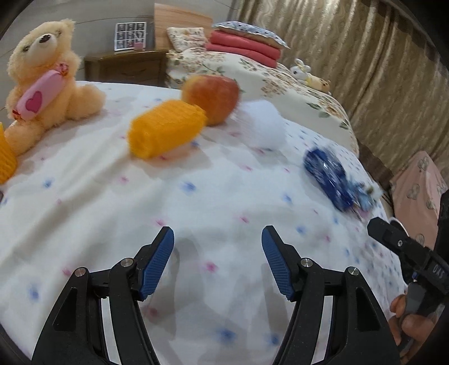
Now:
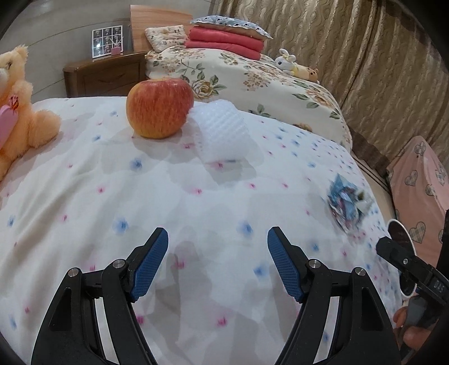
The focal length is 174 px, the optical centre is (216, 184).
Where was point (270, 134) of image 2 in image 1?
[294, 134]
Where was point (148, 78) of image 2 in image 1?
[168, 75]
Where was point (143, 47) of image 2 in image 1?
[164, 46]
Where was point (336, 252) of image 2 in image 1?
[351, 227]
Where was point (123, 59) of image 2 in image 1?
[145, 54]
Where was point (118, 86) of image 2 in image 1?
[139, 80]
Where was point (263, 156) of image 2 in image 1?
[292, 150]
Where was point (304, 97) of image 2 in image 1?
[317, 107]
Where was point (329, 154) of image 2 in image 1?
[340, 156]
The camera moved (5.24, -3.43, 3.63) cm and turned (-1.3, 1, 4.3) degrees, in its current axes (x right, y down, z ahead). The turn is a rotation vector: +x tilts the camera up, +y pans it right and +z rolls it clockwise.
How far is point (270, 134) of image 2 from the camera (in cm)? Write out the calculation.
Match in image 1: (294, 134)
Lens distortion: too large to triangulate
Estimated depth ≈ 28.0 cm
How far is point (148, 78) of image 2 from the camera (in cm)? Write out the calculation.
Match in image 1: (168, 75)
Lens distortion: too large to triangulate
Estimated depth ≈ 100.3 cm
